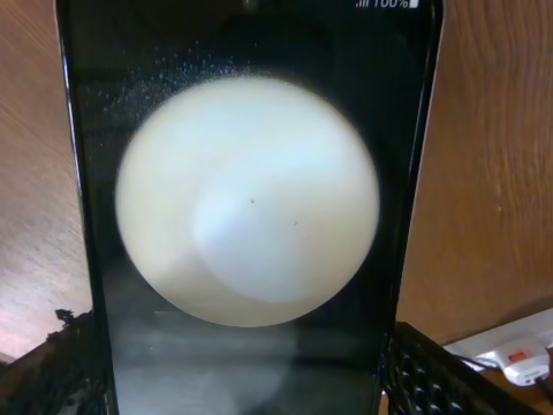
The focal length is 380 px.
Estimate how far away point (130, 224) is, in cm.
7.9
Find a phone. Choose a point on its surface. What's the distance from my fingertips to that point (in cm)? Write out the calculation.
Where the fingertips would meet: pixel (248, 340), depth ≈ 9.5 cm
Phone: pixel (349, 50), depth ≈ 7.1 cm
Ahead = object depth - fingertip depth = 7.1 - 9.5 = -2.4 cm
Right of the fingertips ≈ 2.0 cm
Down from the fingertips ≈ -6.4 cm
Straight-line distance = √(ahead² + right² + down²) = √((-2.4)² + 2.0² + (-6.4)²) = 7.1 cm
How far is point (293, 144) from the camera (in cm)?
7.3
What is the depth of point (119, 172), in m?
0.076
